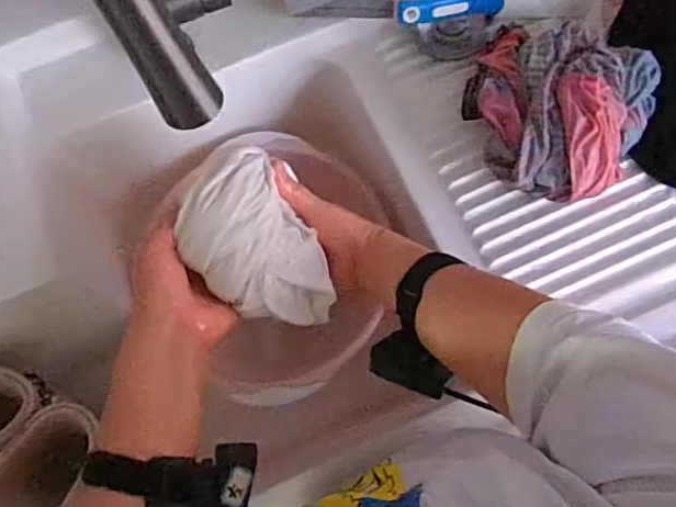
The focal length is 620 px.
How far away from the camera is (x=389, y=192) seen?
2.165 ft

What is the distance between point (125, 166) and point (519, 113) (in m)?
0.418

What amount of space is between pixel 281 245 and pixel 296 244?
0.018 m

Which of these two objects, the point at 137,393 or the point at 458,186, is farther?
the point at 458,186

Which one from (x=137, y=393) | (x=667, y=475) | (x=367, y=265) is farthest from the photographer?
(x=367, y=265)

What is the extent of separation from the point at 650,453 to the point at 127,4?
330mm

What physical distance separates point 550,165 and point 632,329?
0.207 meters

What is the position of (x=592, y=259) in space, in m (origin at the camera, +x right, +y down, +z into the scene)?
(0.238, 0.006, 0.565)

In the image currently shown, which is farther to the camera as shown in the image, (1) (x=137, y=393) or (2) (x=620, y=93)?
(2) (x=620, y=93)

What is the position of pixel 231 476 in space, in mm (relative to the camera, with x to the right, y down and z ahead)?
(-75, 157, 440)

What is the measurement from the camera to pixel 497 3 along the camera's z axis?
607 millimetres

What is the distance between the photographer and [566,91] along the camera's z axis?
0.523 meters

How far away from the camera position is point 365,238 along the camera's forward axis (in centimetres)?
54.4

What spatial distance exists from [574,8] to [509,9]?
0.062 metres

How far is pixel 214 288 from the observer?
0.485m

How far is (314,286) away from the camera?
518 millimetres

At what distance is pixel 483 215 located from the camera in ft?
1.889

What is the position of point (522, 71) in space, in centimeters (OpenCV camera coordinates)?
(16.6, -16.3, 54.6)

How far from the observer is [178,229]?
0.475 meters

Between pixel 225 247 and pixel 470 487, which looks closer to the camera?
pixel 470 487

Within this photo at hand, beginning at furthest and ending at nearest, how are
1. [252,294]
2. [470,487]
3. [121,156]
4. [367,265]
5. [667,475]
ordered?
1. [121,156]
2. [367,265]
3. [252,294]
4. [470,487]
5. [667,475]

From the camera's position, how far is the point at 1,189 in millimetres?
574

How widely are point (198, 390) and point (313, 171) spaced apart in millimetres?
299
